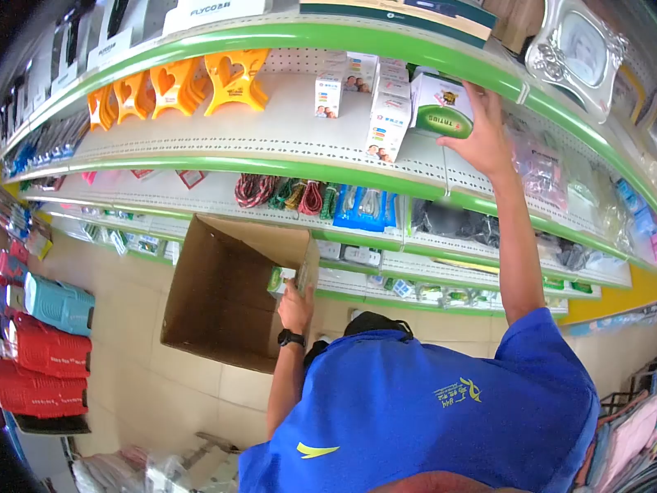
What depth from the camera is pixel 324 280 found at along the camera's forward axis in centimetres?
143.3

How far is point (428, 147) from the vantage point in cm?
50.4

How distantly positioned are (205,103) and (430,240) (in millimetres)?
816

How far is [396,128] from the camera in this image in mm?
387

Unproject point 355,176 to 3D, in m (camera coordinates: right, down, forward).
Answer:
(0.051, -0.135, 0.472)

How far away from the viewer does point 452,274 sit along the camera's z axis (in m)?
1.160

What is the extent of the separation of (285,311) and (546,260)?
109.8cm

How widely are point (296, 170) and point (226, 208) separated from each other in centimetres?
44.9

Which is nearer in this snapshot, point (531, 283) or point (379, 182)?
point (531, 283)

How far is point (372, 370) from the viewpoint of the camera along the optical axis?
328 millimetres

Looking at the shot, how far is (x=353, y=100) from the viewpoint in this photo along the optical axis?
21.91 inches

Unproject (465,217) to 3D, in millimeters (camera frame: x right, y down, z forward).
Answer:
(438, -97, 725)

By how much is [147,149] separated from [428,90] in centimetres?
65.1

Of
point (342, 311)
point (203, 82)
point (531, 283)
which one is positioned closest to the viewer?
point (531, 283)

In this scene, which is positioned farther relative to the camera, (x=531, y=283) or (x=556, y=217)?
(x=556, y=217)

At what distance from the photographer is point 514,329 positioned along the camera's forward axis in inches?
11.04

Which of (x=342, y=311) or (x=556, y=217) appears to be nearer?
(x=556, y=217)

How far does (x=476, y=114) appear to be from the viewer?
0.967 feet

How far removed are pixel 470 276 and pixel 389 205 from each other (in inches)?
28.20

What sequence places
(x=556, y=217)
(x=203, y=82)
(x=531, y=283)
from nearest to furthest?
(x=531, y=283) → (x=556, y=217) → (x=203, y=82)

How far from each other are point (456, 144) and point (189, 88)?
2.210ft

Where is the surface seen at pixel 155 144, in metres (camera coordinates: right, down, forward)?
(-0.450, -0.263, 0.499)

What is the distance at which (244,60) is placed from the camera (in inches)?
17.03
